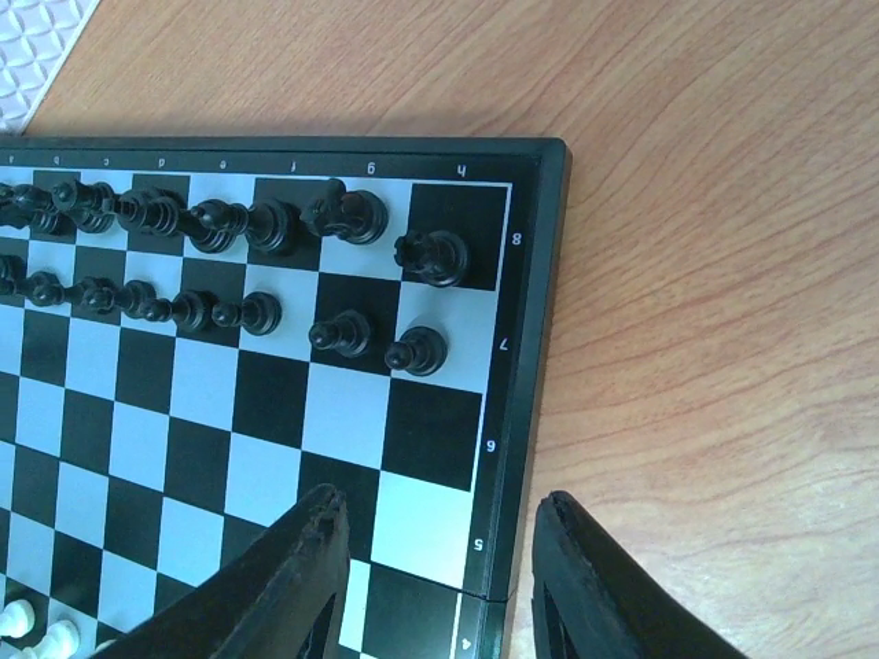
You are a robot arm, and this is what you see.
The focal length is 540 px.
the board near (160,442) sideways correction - left by 11 cm
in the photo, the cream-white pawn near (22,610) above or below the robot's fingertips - below
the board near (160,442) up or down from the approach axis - down
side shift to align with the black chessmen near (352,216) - left by 3 cm
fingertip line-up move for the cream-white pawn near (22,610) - left by 19 cm and down by 15 cm
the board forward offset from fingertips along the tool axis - 10 cm
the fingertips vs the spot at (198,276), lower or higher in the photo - lower
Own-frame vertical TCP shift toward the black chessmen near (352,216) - up
